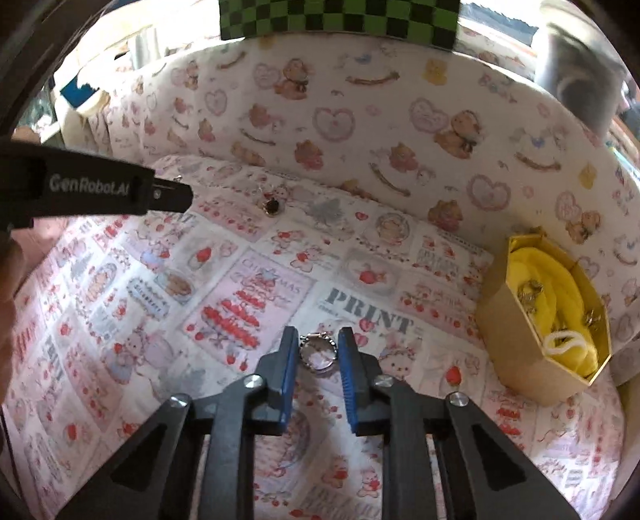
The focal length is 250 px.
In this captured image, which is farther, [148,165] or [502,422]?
[148,165]

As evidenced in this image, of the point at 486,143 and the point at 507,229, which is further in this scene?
the point at 507,229

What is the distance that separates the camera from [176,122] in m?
0.24

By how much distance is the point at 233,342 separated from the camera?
0.401 feet

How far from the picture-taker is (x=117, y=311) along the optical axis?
12.1 cm

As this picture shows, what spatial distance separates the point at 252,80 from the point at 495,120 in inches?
7.58

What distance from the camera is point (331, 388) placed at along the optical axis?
0.11 m

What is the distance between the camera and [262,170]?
0.758 ft

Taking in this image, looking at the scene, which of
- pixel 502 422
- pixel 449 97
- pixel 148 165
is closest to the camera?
pixel 502 422

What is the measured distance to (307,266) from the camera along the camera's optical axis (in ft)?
0.52

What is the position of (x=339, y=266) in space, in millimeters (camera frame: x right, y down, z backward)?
(12, 4, -160)

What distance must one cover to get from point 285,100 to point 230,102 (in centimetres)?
6.5

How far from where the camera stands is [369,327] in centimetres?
13.3

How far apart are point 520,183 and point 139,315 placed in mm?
273

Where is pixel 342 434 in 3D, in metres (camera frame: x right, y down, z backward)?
(0.011, 0.080, -0.093)

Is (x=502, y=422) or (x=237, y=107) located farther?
(x=237, y=107)

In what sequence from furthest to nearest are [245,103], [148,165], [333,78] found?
[148,165], [245,103], [333,78]

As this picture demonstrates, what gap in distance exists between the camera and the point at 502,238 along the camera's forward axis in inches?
6.46

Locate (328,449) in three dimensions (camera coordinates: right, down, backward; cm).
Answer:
(0.4, 8.5, -8.8)

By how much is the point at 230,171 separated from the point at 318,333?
19.1 cm

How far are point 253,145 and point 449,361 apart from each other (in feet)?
0.81

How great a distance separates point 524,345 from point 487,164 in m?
0.12

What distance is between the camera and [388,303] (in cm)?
14.3
